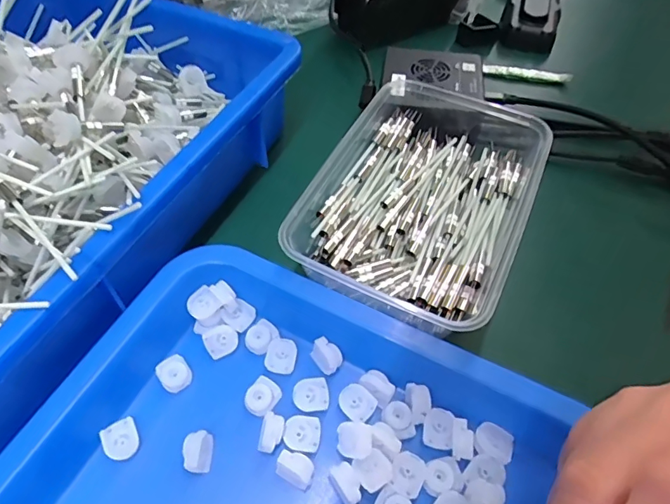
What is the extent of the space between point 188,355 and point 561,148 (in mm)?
323

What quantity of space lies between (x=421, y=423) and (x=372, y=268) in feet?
0.291

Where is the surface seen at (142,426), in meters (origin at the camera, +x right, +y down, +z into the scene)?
(-0.102, 0.092, 0.246)

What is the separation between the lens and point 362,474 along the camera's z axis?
229mm

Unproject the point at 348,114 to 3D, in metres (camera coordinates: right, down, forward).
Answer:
(0.012, -0.123, 0.421)

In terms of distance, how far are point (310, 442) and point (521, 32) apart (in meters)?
0.455

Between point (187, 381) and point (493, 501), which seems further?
point (187, 381)

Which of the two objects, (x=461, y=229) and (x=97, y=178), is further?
(x=461, y=229)

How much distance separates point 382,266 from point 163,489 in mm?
164

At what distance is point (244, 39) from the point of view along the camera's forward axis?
0.345 meters

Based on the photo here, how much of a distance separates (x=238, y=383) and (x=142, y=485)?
0.218 ft

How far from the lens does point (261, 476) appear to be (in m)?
0.238

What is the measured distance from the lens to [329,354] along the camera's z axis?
0.870ft

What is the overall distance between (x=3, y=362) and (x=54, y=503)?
8.3cm

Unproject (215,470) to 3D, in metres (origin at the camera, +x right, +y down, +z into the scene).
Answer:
(-0.060, 0.109, 0.237)

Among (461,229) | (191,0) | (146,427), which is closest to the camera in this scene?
(146,427)

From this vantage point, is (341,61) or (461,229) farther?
(341,61)

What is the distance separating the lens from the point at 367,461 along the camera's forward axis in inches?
9.20

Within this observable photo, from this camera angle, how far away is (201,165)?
0.267 m

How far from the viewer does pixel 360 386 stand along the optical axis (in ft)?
0.844

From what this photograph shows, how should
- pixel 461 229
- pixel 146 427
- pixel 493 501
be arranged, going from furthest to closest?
pixel 461 229 > pixel 146 427 > pixel 493 501

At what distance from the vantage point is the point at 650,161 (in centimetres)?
37.7

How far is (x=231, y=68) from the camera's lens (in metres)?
0.374
